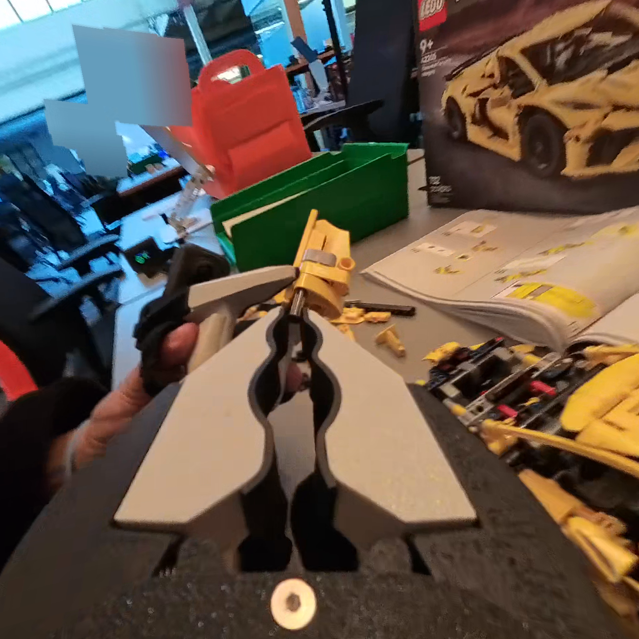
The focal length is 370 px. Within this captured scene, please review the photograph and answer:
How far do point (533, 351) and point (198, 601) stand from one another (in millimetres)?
307

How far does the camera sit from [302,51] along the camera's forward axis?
3341 mm

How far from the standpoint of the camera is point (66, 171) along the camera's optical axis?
3.645 metres

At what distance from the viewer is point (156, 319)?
20.5 cm

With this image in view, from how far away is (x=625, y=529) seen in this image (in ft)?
0.478

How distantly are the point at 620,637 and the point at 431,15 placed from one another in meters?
0.588

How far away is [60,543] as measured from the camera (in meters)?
0.055

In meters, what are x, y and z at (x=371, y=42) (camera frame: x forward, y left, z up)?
(1.344, -0.168, 0.918)

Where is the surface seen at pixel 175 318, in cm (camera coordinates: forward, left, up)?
(19.6, 7.9, -0.1)

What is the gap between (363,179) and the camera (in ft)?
1.758

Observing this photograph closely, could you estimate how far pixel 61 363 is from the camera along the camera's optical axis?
3.316 feet

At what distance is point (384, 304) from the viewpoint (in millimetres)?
414

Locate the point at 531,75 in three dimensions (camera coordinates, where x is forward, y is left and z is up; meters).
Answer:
(0.424, -0.220, 0.250)

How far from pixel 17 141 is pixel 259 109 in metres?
5.955

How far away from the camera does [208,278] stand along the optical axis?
0.295m

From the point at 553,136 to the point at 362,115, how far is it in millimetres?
808
